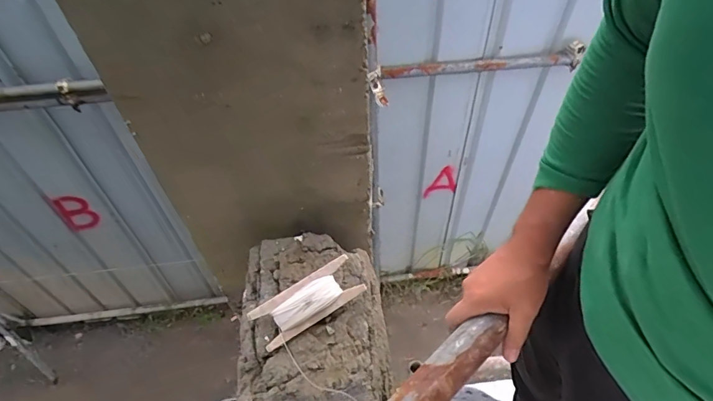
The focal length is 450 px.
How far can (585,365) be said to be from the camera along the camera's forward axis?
0.52 metres

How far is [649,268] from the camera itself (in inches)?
13.05

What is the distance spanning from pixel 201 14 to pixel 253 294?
1.226 feet

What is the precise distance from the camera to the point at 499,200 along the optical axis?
259.4cm

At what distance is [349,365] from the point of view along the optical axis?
0.56 metres

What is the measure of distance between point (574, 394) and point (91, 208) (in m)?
2.64

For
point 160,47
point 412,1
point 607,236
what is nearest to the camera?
point 607,236

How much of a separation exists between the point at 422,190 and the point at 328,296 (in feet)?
6.21

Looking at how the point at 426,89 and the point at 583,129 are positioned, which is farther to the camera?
the point at 426,89

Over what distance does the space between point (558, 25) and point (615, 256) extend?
5.140 ft

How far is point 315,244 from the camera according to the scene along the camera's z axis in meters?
0.66

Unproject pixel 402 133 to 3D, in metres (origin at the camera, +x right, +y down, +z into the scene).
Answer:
(0.211, -0.304, 2.050)

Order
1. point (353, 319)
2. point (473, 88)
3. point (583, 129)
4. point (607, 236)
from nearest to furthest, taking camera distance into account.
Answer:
point (607, 236)
point (583, 129)
point (353, 319)
point (473, 88)

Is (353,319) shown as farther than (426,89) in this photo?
No

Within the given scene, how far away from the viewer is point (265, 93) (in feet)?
1.78

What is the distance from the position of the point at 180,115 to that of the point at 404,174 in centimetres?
177.2

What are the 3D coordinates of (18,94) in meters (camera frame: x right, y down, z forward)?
(-1.379, -0.431, 1.842)

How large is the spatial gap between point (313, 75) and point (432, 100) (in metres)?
1.52

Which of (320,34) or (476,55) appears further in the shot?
(476,55)

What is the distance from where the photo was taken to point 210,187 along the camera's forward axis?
2.242 ft

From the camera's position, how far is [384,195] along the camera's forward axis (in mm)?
2341

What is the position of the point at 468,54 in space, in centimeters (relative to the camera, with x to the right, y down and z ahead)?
(42.8, -55.9, 172.5)

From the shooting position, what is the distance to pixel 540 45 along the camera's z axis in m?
1.72
